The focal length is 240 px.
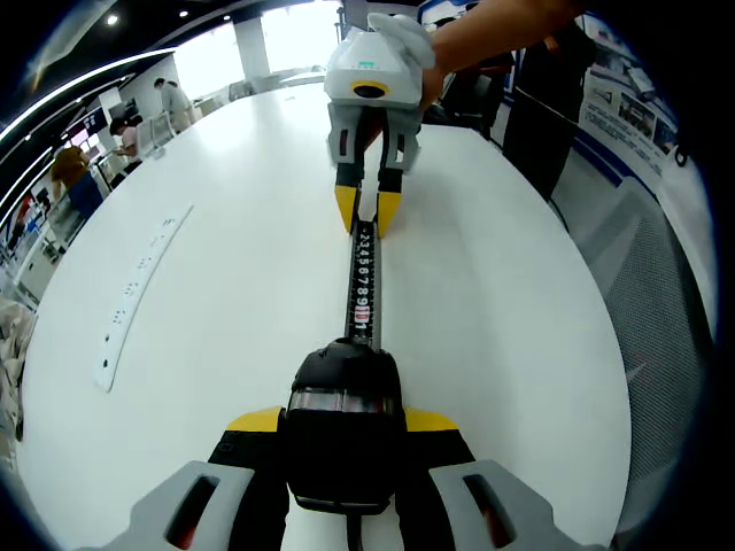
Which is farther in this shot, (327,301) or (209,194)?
(209,194)

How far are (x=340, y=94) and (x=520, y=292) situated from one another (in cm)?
23.9

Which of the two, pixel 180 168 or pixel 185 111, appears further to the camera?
pixel 185 111

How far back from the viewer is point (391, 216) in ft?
0.721

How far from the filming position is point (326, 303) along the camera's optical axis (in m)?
0.199

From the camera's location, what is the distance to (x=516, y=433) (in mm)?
126

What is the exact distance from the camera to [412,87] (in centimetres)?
12.6

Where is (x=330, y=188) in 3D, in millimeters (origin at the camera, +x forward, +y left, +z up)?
(299, 29, 132)

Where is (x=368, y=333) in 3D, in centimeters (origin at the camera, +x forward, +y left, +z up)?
(17.2, -1.1, -3.1)

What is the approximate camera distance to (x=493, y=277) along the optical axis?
8.14 inches

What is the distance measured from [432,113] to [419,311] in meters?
0.589

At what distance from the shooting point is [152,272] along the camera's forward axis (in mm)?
234

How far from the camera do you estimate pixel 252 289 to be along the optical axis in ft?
0.688

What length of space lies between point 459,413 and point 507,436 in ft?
0.149

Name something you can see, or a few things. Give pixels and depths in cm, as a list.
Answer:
- black tape measure case (346, 431): 7.1 cm

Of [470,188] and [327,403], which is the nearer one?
[327,403]

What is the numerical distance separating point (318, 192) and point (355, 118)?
125 millimetres

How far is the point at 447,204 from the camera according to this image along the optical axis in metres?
0.273
